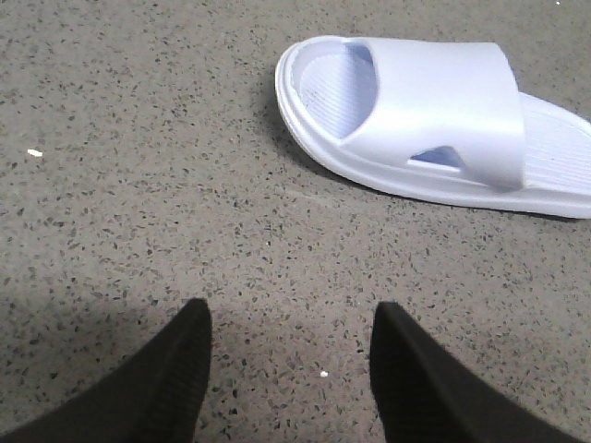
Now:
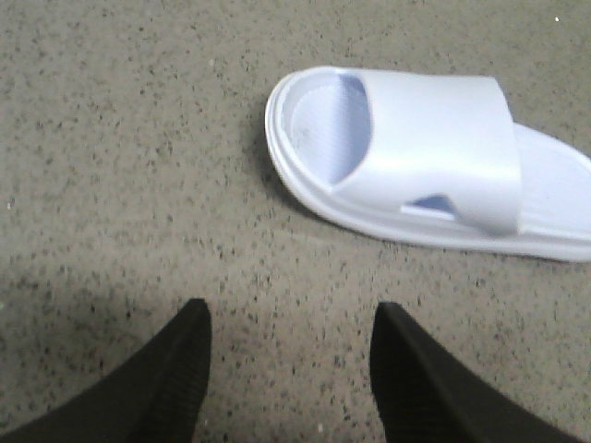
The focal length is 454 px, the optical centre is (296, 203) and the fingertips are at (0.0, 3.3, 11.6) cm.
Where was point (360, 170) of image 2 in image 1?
[368, 123]
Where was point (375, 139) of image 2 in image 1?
[382, 96]
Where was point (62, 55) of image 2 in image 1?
[81, 27]
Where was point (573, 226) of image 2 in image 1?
[578, 183]
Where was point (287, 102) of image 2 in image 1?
[296, 64]
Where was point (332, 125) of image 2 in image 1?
[340, 89]
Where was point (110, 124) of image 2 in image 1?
[127, 87]
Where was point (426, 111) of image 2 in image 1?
[430, 70]
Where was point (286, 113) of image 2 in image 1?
[295, 75]
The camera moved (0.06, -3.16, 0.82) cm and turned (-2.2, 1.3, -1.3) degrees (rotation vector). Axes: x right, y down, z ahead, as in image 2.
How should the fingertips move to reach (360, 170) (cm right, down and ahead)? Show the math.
In image 1: (368, 123)
Lens distortion: small
Without the rotation = (368, 123) rotated by (2.2, -1.3, 1.3) degrees = (360, 107)
Shift in y = 107 − 170 = -63 px
Pixels from centre = 107 − 203 = -96 px
Depth = (focal length × move down − pixels from centre × move ahead) / shift = (454 × (-3.16) − (-96) × 0.82) / (-63) = (-1434.64 − (-78.72)) / (-63) = -1355.92 / (-63) = 21.5 cm
Right of the camera = (x − centre x) × depth / focal length = (360 − 296) × 21.5 / 454 = 3.0 cm
Down from the camera = (y − centre y) × depth / focal length = (170 − 203) × 21.5 / 454 = -1.6 cm
Offset = (right, down, depth) − fingertips = (3.0, -1.6, 21.5) − (0.0, 3.3, 11.6) = (3.0, -4.9, 9.9) cm
Would the fingertips close on that exact spot? no
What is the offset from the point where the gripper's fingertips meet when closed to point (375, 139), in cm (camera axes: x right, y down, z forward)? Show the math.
In image 1: (382, 96)
Lens distortion: small
Without the rotation = (382, 96) rotated by (2.2, -1.3, 1.3) degrees = (375, 80)
Shift in y = 80 − 139 = -59 px
Pixels from centre = 80 − 203 = -123 px
Depth = (focal length × move down − pixels from centre × move ahead) / shift = (454 × (-3.16) − (-123) × 0.82) / (-59) = (-1434.64 − (-100.86)) / (-59) = -1333.78 / (-59) = 22.6 cm
Right of the camera = (x − centre x) × depth / focal length = (375 − 296) × 22.6 / 454 = 3.9 cm
Down from the camera = (y − centre y) × depth / focal length = (139 − 203) × 22.6 / 454 = -3.2 cm
Offset = (right, down, depth) − fingertips = (3.9, -3.2, 22.6) − (0.0, 3.3, 11.6) = (3.9, -6.5, 11.0) cm
Would the fingertips close on that exact spot? no
